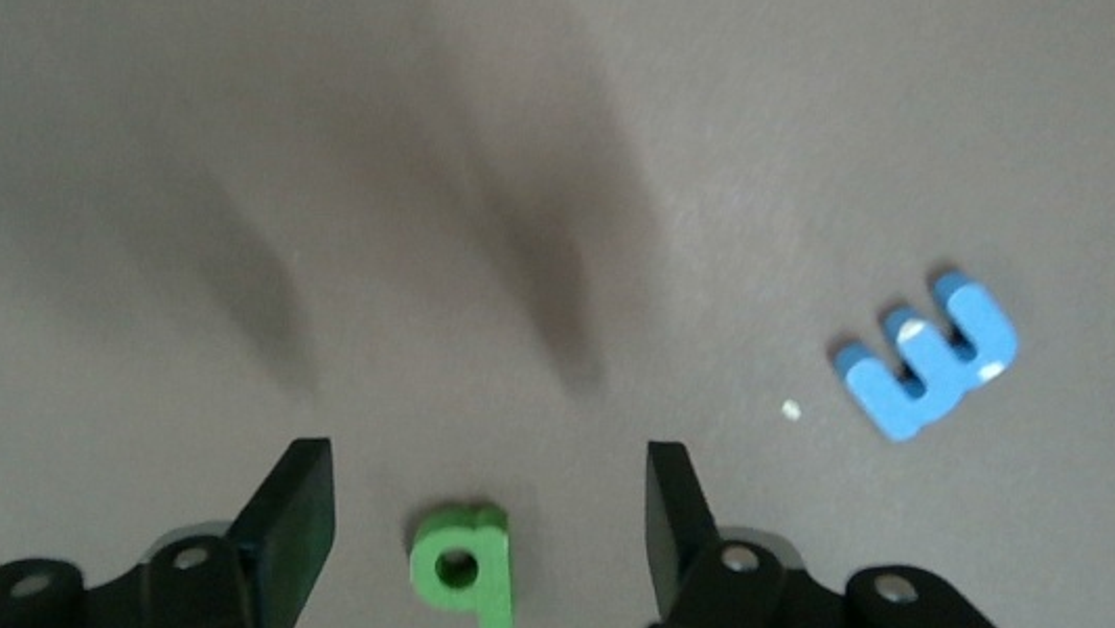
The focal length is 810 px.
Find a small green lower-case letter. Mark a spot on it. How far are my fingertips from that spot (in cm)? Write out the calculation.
Where the fingertips would meet: pixel (487, 508), depth ≈ 16.4 cm
Small green lower-case letter: pixel (459, 553), depth ≈ 19.8 cm
Ahead = object depth - fingertip depth = 19.8 - 16.4 = 3.4 cm
Right of the fingertips ≈ -0.9 cm
Down from the fingertips ≈ 2.4 cm
Straight-line distance = √(ahead² + right² + down²) = √(3.4² + (-0.9)² + 2.4²) = 4.3 cm
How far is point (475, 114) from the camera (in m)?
0.17
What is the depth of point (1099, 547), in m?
0.20
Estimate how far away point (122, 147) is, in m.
0.17
